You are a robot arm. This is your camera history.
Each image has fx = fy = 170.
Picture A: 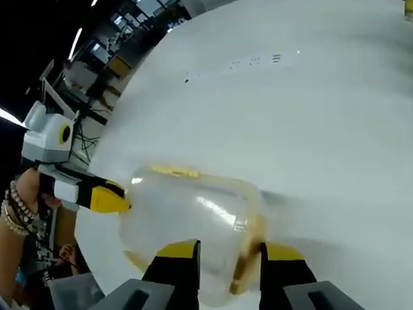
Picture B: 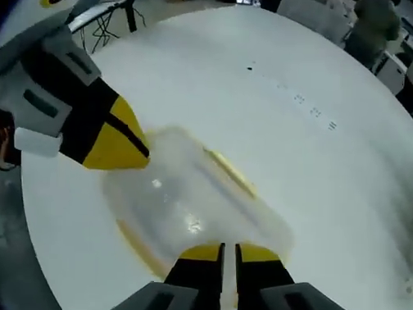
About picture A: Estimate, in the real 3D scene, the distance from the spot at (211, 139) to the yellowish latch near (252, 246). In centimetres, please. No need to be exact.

18 cm

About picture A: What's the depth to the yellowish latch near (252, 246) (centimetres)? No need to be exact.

10 cm

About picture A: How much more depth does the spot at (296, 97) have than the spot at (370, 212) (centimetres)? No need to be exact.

10 cm

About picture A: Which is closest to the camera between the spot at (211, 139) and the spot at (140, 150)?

The spot at (211, 139)

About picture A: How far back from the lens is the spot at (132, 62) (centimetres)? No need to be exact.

415 cm

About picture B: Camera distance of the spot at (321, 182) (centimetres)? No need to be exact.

21 cm

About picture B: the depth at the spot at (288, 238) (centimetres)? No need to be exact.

18 cm

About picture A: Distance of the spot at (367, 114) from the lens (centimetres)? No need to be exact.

14 cm

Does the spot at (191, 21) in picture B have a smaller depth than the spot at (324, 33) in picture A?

No

